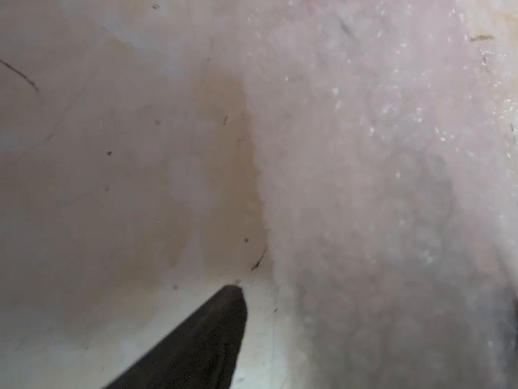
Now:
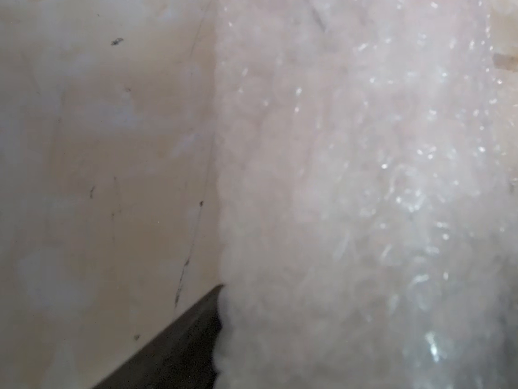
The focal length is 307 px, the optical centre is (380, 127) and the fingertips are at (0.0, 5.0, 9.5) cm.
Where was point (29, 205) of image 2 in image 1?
[182, 121]
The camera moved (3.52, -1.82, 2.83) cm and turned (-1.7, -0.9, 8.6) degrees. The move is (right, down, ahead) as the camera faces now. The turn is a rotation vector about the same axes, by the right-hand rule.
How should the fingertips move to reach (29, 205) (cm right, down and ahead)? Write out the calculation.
Same point in image 1: (182, 121)
Lens distortion: small
With the camera's turn undone = (182, 121) rotated by (1.7, 0.9, -8.6) degrees = (189, 141)
Shift in x = 189 − 29 = 160 px
Pixels from centre = 189 − 380 = -191 px
Depth = (focal length × move right − pixels from centre × move ahead) ÷ shift = (307 × 3.52 − (-191) × 2.83) ÷ 160 = (1080.64 − (-540.53)) ÷ 160 = 1621.17 ÷ 160 = 10.1 cm
Right of the camera ≈ -11.6 cm
Down from the camera ≈ 2.4 cm
Offset = (right, down, depth) − fingertips = (-11.6, 2.4, 10.1) − (0.0, 5.0, 9.5) = (-11.6, -2.6, 0.6) cm
Is that point where the fingertips would close? no
